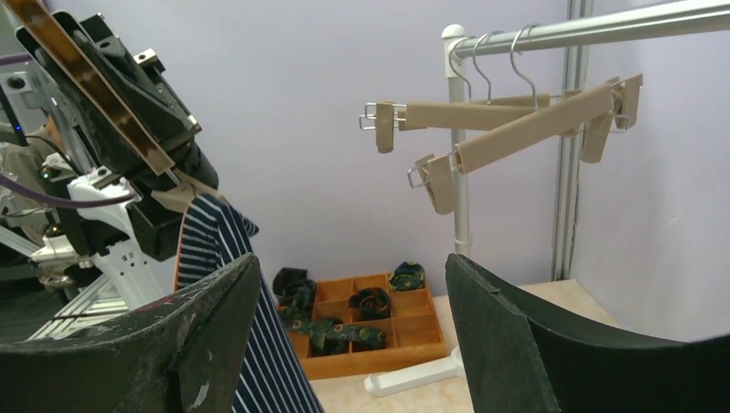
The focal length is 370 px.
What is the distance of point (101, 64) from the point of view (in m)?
0.232

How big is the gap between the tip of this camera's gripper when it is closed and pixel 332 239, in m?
0.733

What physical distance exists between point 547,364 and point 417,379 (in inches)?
24.90

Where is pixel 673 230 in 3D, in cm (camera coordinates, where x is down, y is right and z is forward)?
(3.3, 48.1, 57.5)

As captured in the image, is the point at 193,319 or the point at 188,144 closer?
the point at 193,319

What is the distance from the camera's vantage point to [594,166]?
29.45 inches

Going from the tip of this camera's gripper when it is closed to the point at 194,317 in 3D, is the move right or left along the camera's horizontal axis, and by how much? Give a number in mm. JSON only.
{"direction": "left", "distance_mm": 37}

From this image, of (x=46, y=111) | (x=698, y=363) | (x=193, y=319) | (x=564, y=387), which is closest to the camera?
(x=698, y=363)

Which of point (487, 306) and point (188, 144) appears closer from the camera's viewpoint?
point (487, 306)

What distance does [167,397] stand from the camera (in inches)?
2.99

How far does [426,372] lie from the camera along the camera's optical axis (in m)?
0.650

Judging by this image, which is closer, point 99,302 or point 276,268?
point 276,268

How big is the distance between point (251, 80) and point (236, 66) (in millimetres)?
38

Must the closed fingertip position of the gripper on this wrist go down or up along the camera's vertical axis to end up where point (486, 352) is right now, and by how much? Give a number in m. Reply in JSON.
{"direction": "down", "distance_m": 0.020}

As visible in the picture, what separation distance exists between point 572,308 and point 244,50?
851mm

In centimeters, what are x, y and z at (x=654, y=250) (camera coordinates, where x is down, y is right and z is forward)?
(7.0, 48.7, 62.0)

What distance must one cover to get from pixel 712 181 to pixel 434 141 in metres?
0.449

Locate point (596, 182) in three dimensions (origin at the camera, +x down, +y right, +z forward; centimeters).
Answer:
(-5.3, 47.1, 75.1)

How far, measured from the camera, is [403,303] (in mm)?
829

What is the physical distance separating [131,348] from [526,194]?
88.2cm

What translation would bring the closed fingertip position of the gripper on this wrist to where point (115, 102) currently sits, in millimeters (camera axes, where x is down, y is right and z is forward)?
(-90, -159, 91)

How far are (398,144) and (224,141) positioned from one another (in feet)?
1.203

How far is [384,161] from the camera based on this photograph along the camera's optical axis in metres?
0.806

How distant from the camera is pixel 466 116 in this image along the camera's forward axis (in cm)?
43.4

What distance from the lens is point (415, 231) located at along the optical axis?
0.873 meters

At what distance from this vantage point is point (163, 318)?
3.19 inches

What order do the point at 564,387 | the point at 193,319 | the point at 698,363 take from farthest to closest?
the point at 193,319 > the point at 564,387 > the point at 698,363
